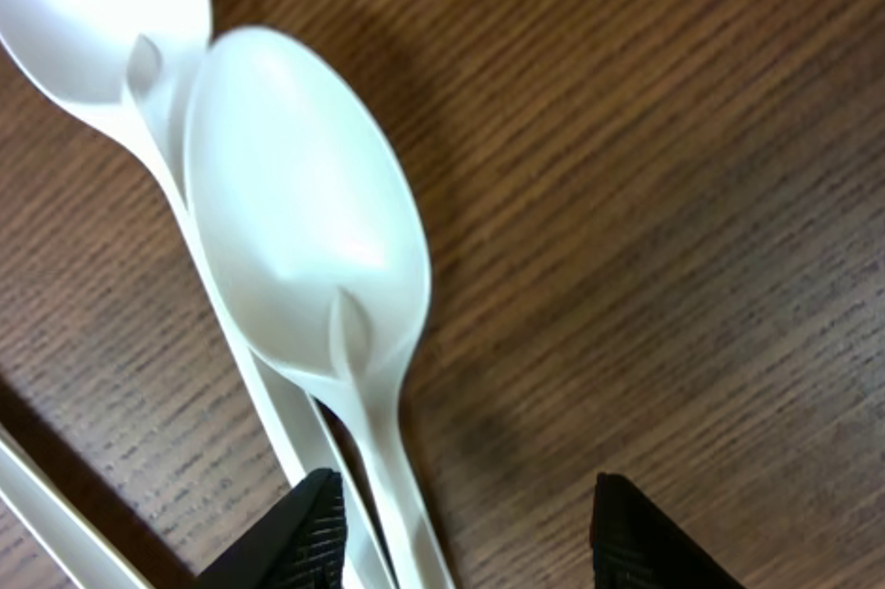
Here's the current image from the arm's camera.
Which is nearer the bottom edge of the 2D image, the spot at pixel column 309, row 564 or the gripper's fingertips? The spot at pixel column 309, row 564
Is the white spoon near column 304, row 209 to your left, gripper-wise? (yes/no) Yes
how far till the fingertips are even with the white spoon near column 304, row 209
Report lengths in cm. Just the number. 2.3
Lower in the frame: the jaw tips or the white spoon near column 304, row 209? The jaw tips
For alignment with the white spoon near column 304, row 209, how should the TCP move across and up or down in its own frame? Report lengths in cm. 2.6 left, 4.0 up
